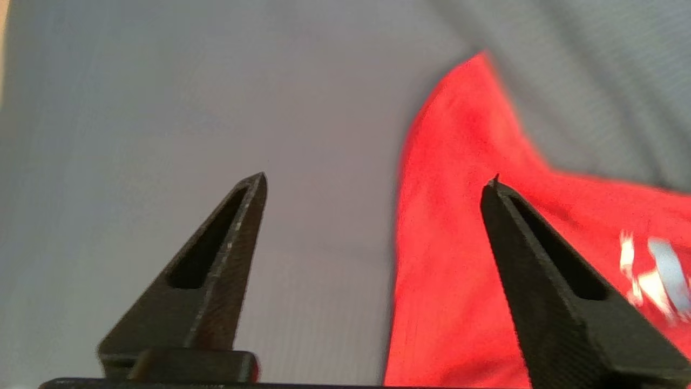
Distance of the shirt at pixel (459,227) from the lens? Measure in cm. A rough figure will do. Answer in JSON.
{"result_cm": 28}

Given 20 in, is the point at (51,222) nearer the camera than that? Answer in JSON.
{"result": true}

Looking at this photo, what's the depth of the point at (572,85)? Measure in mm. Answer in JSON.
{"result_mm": 320}

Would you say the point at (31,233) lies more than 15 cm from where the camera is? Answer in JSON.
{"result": true}

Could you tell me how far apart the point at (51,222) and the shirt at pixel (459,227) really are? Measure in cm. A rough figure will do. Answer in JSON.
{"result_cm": 30}

